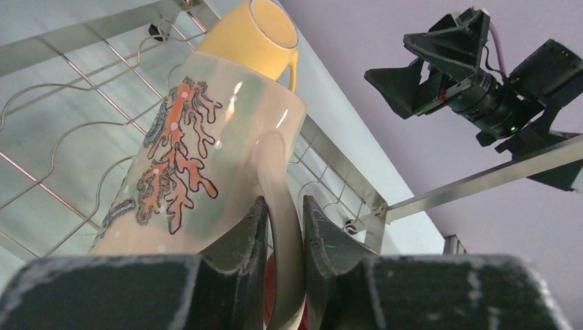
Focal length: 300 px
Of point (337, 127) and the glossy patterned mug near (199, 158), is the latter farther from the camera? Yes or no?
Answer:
no
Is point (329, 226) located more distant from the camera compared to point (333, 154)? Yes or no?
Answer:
no
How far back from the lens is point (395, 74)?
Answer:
37.6 cm
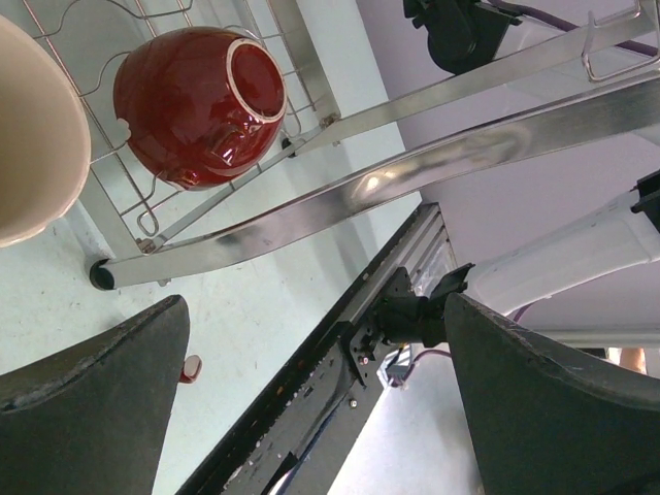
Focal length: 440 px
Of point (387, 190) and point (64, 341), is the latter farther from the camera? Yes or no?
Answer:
yes
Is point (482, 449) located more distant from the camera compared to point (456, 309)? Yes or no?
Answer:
no
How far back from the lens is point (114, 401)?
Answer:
9.4 cm
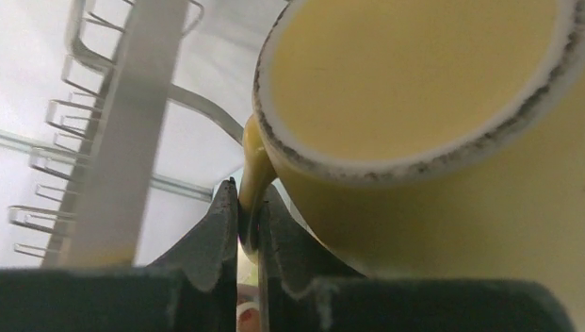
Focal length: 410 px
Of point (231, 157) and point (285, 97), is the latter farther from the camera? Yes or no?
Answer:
no
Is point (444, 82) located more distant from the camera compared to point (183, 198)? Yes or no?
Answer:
no
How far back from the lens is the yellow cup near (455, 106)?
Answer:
7.0 cm
